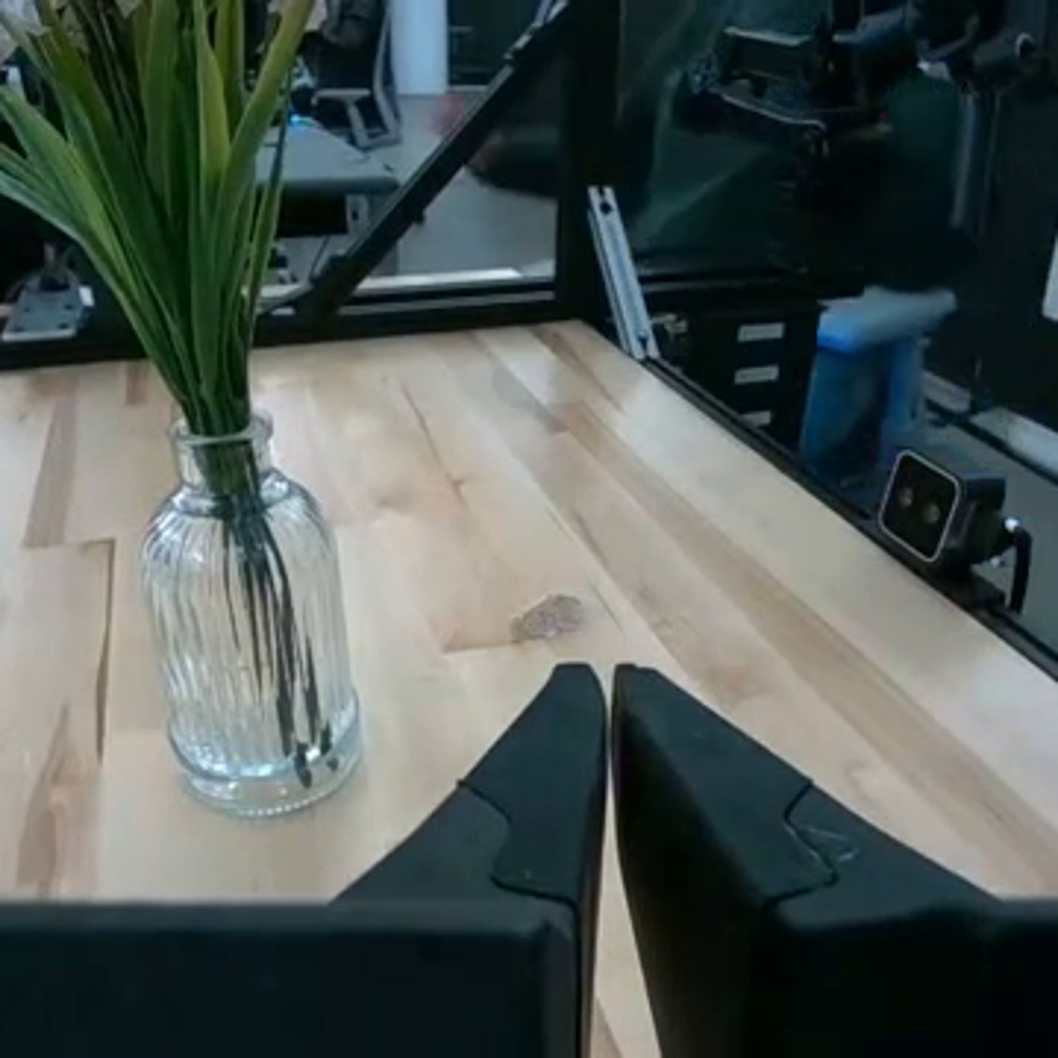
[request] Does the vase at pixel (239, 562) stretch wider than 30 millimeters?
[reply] Yep.
